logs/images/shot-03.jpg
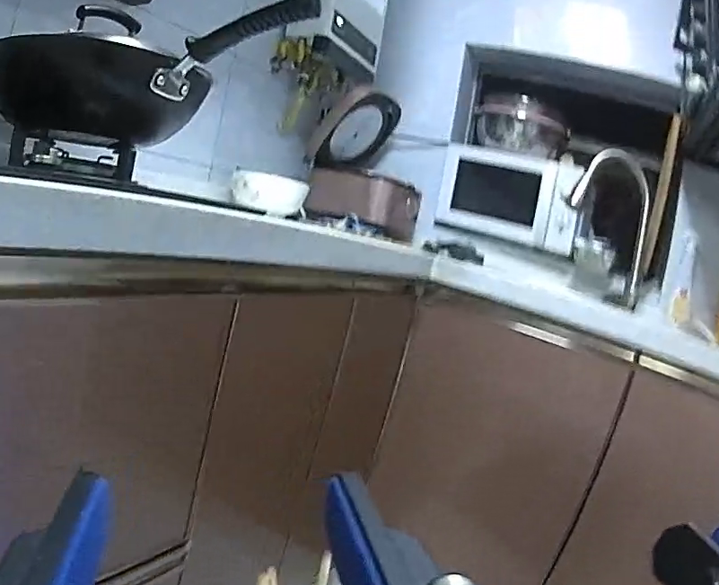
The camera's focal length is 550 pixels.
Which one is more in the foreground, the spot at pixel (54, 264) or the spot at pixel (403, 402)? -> The spot at pixel (54, 264)
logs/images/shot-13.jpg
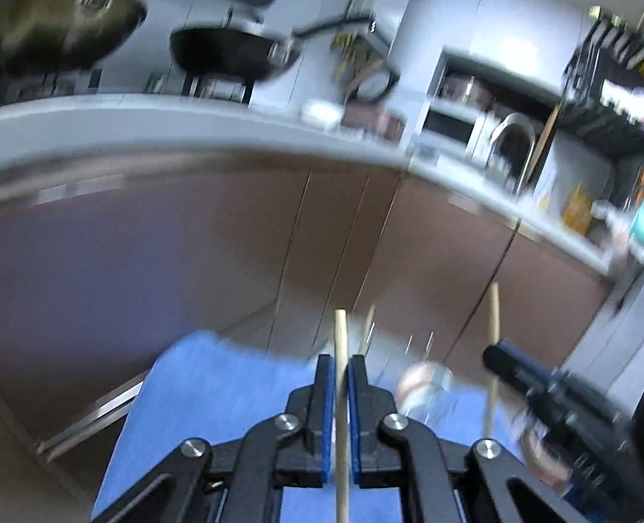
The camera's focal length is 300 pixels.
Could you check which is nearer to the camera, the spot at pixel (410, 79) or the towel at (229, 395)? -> The towel at (229, 395)
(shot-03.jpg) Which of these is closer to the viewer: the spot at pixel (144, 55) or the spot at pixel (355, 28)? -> The spot at pixel (144, 55)
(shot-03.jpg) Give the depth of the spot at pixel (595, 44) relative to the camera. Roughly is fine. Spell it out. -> One hundred forty-four centimetres
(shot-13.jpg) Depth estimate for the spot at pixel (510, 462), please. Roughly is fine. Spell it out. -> Six centimetres
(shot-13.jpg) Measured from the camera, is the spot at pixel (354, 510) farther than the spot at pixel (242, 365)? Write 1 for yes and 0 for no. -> 0
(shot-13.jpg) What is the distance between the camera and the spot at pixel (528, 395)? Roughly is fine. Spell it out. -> Twelve centimetres
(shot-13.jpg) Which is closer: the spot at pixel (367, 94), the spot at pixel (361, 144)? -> The spot at pixel (361, 144)
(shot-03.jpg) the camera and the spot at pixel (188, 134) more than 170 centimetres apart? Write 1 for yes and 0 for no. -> 0
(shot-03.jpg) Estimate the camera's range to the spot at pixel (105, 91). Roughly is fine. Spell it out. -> Fifty-five centimetres
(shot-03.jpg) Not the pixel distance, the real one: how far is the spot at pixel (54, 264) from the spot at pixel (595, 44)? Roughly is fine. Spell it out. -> One hundred sixty-two centimetres
